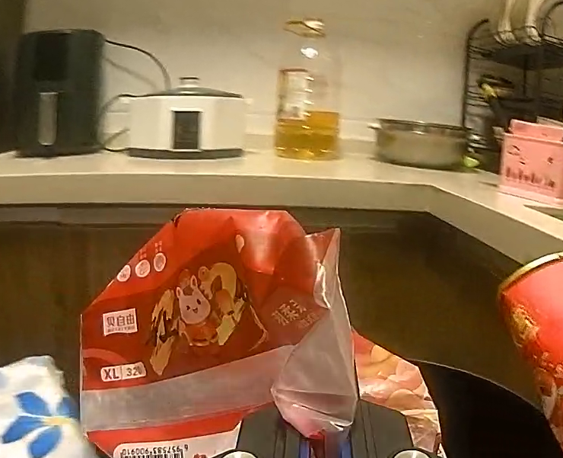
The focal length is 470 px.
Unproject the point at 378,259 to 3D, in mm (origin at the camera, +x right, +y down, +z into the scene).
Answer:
(168, 52, 805)

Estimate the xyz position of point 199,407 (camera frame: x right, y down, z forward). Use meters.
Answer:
(-0.024, 0.050, 0.124)

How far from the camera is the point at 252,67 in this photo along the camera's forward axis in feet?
4.016

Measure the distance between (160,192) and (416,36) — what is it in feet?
3.054

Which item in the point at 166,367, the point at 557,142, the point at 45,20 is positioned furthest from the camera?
the point at 45,20

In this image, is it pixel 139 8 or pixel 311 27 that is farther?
pixel 139 8

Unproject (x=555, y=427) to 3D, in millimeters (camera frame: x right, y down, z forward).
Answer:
(95, 69, 133)

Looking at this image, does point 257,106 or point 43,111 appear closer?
point 43,111

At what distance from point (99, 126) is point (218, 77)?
0.344 meters

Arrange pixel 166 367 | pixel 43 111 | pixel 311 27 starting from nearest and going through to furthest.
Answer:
pixel 166 367 < pixel 43 111 < pixel 311 27

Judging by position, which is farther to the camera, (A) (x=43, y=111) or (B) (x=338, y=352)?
(A) (x=43, y=111)

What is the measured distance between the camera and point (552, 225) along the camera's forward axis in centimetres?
49.1

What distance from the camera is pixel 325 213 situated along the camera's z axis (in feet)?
2.551

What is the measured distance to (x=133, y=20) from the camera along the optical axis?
1157 millimetres

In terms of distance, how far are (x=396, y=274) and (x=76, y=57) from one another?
0.857 meters

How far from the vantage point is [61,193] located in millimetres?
707

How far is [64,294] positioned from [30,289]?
0.069 metres

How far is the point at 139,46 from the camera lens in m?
1.174

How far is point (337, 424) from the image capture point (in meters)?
0.091

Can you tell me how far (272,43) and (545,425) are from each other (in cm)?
116.9

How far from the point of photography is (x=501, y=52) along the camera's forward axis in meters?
1.151

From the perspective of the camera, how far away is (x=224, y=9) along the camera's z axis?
46.56 inches

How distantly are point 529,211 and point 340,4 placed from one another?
89.3 centimetres
